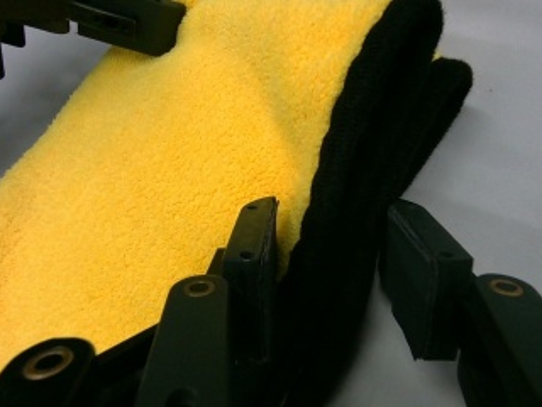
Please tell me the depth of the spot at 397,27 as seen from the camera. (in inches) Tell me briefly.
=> Estimated at 3.3 inches.
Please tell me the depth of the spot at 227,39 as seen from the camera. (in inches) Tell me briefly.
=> Estimated at 5.6 inches.
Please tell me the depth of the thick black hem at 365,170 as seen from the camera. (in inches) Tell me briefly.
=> Estimated at 3.4 inches.
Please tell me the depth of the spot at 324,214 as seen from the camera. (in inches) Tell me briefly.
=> Estimated at 3.3 inches.
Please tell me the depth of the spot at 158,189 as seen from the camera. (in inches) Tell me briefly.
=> Estimated at 4.8 inches.
